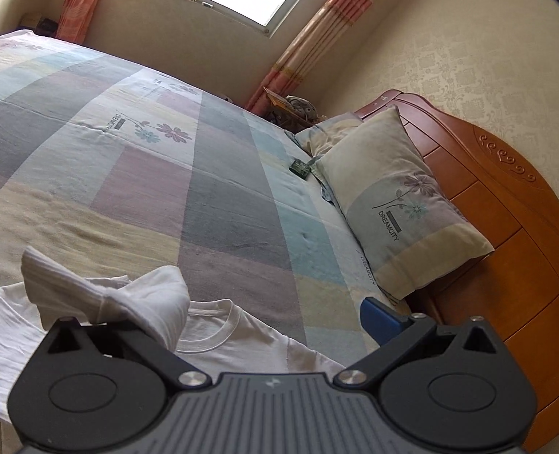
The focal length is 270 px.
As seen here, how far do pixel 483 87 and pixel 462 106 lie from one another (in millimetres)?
169

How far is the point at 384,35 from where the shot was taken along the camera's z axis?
1.703 metres

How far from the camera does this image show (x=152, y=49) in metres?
1.652

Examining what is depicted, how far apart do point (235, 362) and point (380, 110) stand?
58.82 inches

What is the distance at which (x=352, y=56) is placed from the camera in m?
1.997

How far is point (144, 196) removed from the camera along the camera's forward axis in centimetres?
46.5

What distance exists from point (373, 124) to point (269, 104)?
1.337 metres

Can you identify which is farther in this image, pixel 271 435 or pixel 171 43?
pixel 171 43

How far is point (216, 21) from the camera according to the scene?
1.654 meters

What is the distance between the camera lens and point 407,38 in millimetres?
1463

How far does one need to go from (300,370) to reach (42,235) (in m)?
0.449

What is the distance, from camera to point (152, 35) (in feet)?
5.170

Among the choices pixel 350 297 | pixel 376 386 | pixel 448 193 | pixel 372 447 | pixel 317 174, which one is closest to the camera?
pixel 372 447

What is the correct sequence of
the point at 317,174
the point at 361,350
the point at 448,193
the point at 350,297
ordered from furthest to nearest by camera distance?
the point at 317,174 > the point at 448,193 > the point at 350,297 > the point at 361,350

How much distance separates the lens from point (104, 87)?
0.663 meters

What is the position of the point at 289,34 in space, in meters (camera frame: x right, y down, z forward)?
(0.091, -1.608, 1.842)

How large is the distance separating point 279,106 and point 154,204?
50.54 inches

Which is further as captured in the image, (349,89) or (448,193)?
(349,89)

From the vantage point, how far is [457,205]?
0.826 m

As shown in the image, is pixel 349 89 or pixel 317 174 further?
pixel 349 89

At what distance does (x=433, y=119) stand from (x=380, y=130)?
1.529 feet

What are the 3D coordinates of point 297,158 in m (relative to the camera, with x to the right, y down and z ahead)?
(0.080, -0.312, 1.202)

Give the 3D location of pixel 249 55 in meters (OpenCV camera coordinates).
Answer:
(-0.237, -1.415, 1.899)
